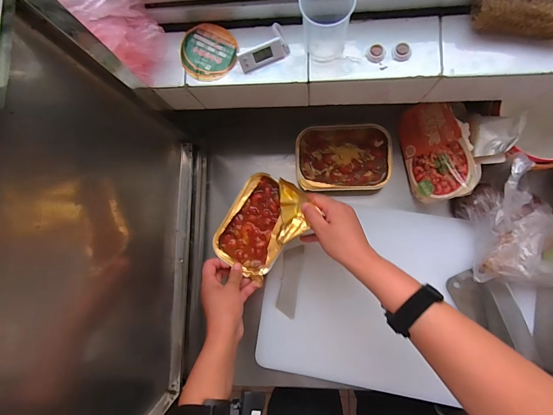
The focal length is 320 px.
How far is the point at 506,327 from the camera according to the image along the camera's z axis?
502mm

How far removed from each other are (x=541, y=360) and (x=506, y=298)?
104 millimetres

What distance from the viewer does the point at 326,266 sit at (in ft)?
1.761

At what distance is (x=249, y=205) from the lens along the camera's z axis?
0.527 metres

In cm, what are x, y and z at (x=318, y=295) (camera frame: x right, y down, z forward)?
(7.2, 14.9, 53.6)

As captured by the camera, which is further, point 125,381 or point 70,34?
point 125,381

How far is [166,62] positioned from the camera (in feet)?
1.264

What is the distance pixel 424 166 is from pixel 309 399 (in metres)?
0.466

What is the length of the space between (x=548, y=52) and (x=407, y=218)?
0.288m

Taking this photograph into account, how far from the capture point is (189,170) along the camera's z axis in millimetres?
530

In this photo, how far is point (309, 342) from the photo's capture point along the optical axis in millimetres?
532

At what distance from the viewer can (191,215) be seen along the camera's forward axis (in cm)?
53.9

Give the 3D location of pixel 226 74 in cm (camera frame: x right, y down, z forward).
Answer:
(-6.0, -16.0, 38.1)

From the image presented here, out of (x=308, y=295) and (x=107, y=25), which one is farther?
(x=308, y=295)

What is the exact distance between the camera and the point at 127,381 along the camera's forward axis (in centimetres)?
45.5

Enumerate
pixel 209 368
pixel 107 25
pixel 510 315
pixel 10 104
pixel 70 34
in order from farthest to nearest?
pixel 510 315
pixel 209 368
pixel 107 25
pixel 70 34
pixel 10 104

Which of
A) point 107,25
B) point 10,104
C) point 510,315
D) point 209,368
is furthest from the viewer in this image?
point 510,315

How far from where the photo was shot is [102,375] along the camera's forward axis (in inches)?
17.14

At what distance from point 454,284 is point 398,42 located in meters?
0.381

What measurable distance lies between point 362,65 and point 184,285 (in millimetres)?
411

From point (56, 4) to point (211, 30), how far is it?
18.1cm

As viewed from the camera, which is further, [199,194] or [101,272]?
[199,194]

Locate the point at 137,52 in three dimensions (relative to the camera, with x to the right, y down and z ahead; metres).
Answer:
(-0.157, -0.174, 0.360)
